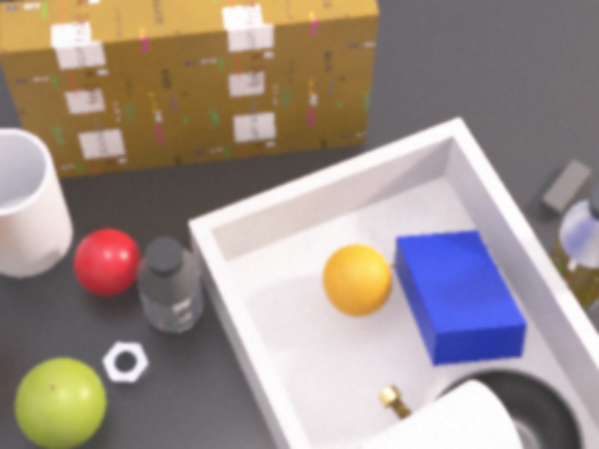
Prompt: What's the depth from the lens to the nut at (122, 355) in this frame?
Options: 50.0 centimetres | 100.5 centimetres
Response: 100.5 centimetres

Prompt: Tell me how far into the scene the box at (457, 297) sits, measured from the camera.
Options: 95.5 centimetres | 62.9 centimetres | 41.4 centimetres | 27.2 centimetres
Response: 95.5 centimetres

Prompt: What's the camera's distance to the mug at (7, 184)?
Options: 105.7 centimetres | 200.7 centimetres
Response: 105.7 centimetres

